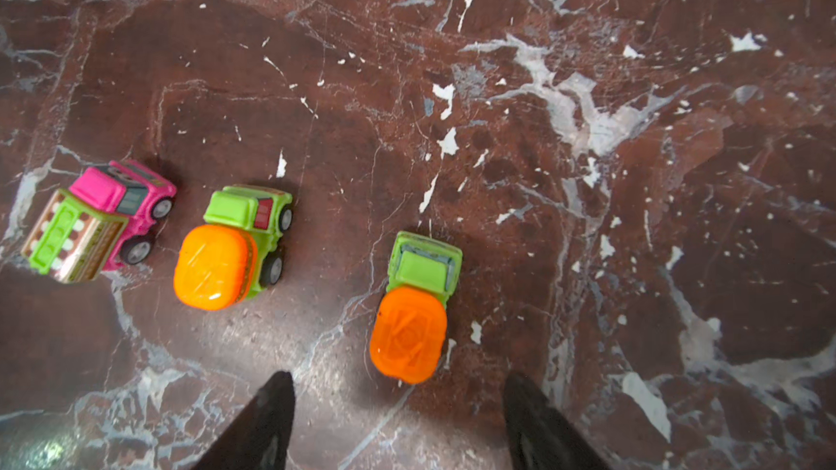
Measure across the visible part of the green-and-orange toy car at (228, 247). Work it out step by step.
True size: about 4.0 cm
Edge pixels: (184, 239), (282, 258)
Size in pixels = sqrt((282 - 184)^2 + (258 - 239)^2) = 100 px
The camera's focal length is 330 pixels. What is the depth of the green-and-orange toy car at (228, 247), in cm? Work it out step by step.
Distance from the camera = focal length * true size / size in pixels = 330 * 4.0 / 100 = 13.2 cm
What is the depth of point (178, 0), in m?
0.18
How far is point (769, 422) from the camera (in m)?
0.13
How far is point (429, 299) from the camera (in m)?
0.12
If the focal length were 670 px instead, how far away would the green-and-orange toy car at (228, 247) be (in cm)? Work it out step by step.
Distance from the camera = focal length * true size / size in pixels = 670 * 4.0 / 100 = 26.8 cm
